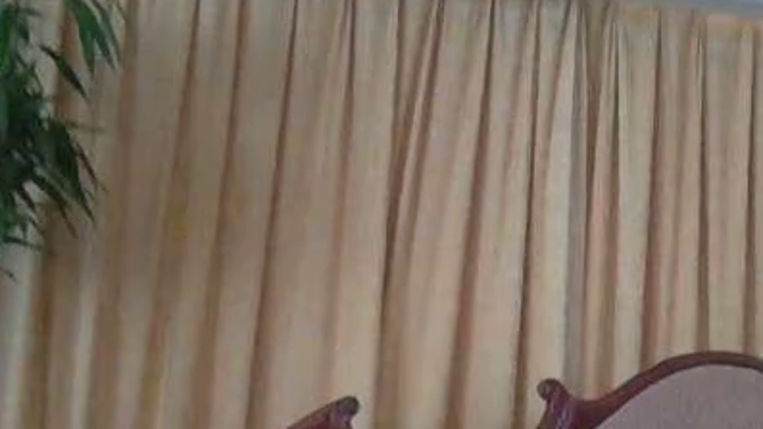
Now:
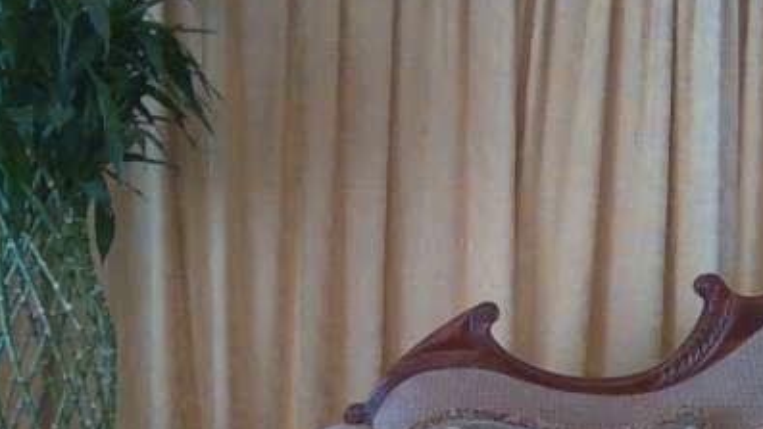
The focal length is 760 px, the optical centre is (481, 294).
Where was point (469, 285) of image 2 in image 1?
[334, 382]
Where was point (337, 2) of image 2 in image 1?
[227, 113]
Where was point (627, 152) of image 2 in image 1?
[486, 267]
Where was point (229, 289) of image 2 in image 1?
[92, 375]
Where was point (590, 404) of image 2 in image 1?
out of view
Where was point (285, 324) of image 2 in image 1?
[147, 412]
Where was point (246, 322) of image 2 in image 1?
[107, 409]
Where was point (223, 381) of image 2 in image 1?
out of view
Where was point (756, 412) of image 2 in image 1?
out of view
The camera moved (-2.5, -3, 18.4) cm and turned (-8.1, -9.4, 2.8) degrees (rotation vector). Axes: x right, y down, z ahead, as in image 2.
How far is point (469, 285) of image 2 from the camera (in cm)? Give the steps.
Same point in image 1: (334, 382)
Lens distortion: small
With the camera's turn undone = (334, 382) rotated by (8.1, 9.4, -2.8) degrees = (463, 277)
Shift in y = 277 - 285 = -8 px, too small to triangulate
Estimated depth: about 237.7 cm
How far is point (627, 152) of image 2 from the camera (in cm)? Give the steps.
Same point in image 1: (486, 267)
Lens distortion: small
With the camera's turn undone = (486, 267) rotated by (8.1, 9.4, -2.8) degrees = (609, 153)
Shift in x = 609 - 627 = -18 px
Pixels from centre = 609 - 481 = 128 px
Depth = (focal length * move right - pixels from centre * move ahead) / shift = (760 * (-2.5) - 128 * 18.4) / (-18) = (-1900 - 2355.2) / (-18) = -4255.2 / (-18) = 236.4 cm
